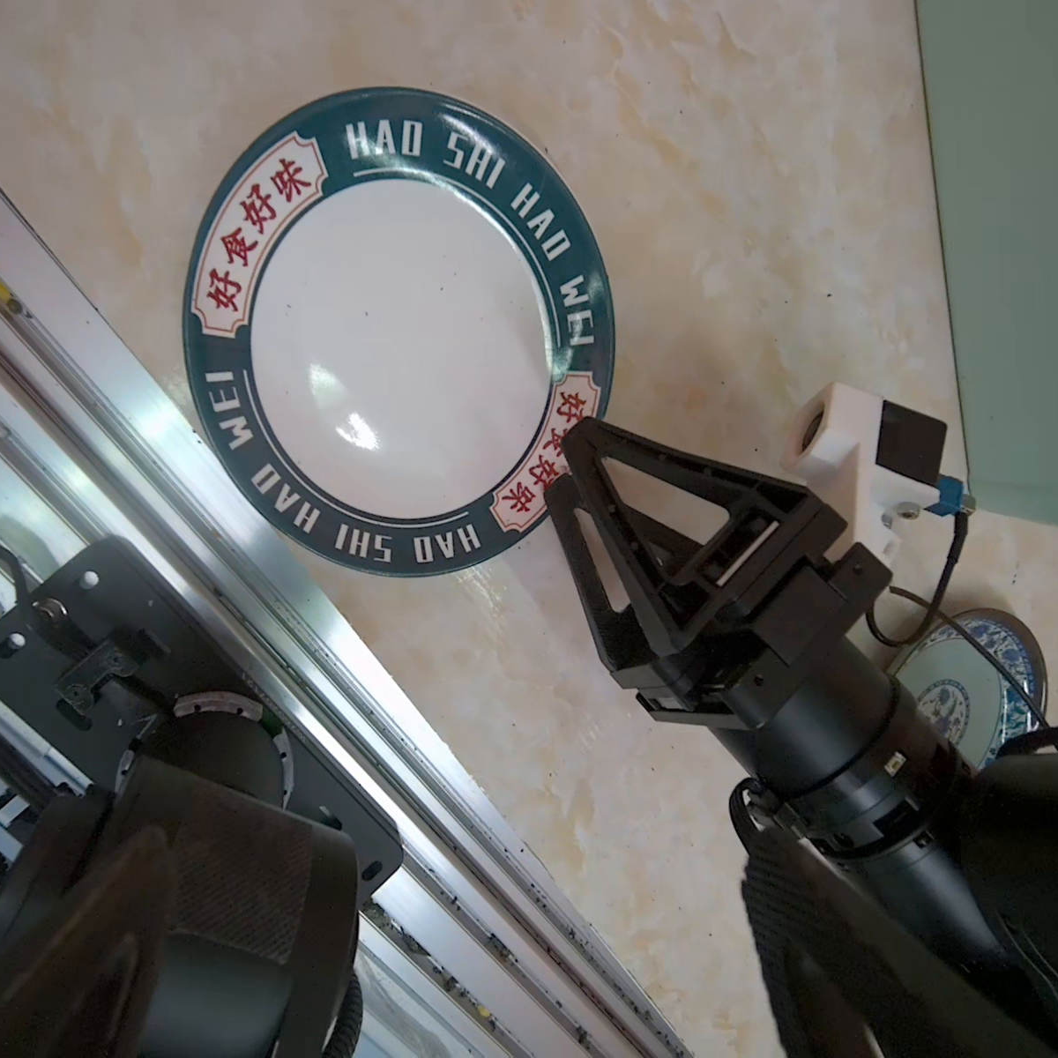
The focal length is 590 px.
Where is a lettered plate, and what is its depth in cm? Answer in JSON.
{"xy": [400, 317], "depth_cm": 25.9}
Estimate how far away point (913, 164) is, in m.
0.320
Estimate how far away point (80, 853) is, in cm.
13.3
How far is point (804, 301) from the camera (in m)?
0.314
